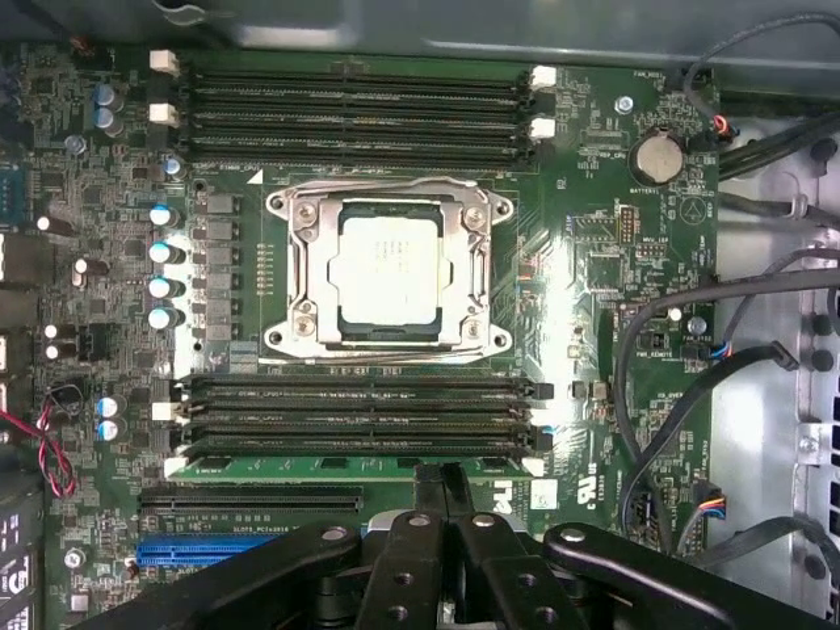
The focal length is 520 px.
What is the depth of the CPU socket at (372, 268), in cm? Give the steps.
Physical size ≈ 8.3 cm
Opposite edges: (288, 267), (488, 271)
Apparent size = √((488 − 288)² + (271 − 267)²) = 200 px
Depth = focal length × physical size ÷ apparent size = 520 × 8.3 ÷ 200 = 21.6 cm
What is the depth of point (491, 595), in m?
0.080
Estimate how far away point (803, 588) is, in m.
0.234
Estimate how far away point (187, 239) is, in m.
0.213
